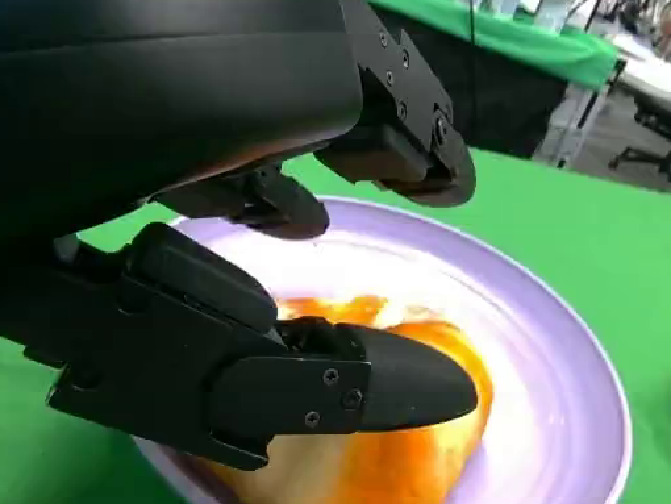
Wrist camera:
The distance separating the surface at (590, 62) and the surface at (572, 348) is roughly 79.2 centimeters.
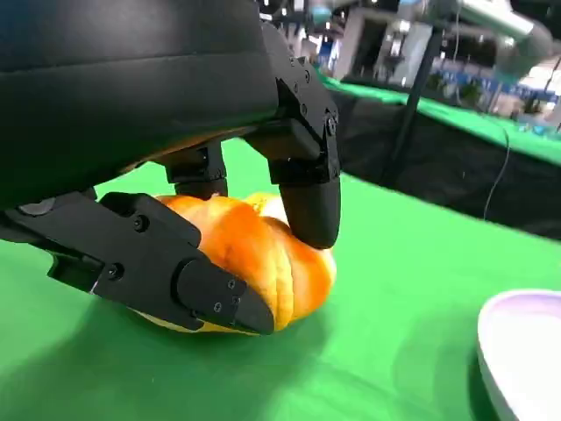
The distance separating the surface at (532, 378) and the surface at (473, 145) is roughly 71.7 centimeters.
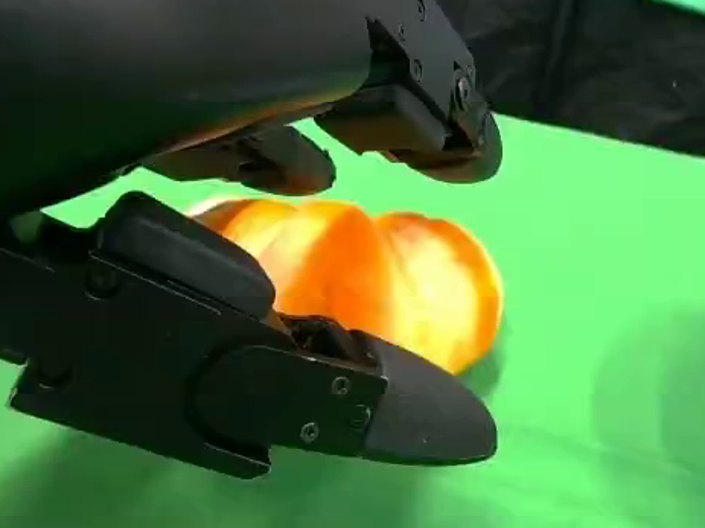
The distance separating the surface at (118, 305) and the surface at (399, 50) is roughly 6.6 centimeters.
